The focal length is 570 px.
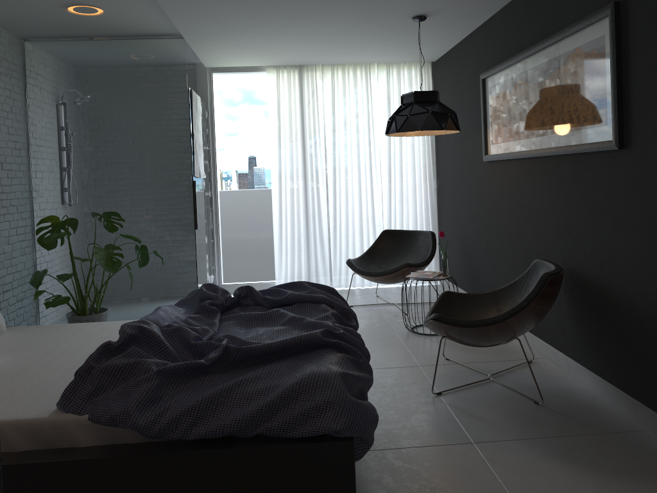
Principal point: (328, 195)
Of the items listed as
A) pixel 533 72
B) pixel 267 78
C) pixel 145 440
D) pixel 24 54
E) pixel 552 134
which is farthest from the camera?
pixel 267 78

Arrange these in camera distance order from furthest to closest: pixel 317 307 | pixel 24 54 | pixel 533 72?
1. pixel 24 54
2. pixel 533 72
3. pixel 317 307

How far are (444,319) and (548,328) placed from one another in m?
1.01

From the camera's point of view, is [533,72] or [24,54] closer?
[533,72]

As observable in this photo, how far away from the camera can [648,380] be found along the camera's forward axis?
2686 millimetres

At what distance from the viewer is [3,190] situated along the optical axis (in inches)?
177

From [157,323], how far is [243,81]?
13.5ft

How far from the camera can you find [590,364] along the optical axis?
10.5 ft

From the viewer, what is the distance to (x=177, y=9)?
402cm

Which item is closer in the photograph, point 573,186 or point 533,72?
point 573,186

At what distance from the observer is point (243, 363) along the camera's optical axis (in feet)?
7.60

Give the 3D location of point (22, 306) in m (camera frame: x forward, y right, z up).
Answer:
(4.73, -2.55, -0.92)

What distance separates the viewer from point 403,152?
6352mm

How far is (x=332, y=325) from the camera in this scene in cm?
260

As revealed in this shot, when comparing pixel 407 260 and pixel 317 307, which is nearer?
pixel 317 307

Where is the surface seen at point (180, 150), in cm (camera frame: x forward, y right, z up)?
(504, -132, 40)

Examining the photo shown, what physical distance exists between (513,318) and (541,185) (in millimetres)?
1110

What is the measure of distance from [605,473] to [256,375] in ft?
4.87

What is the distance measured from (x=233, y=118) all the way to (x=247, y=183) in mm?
742

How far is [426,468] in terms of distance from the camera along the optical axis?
241 cm

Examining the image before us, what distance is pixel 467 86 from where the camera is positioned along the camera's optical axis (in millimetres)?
5164

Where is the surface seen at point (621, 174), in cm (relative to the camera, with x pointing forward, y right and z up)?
(283, 147, 11)

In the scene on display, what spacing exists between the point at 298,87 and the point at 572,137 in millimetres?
3553
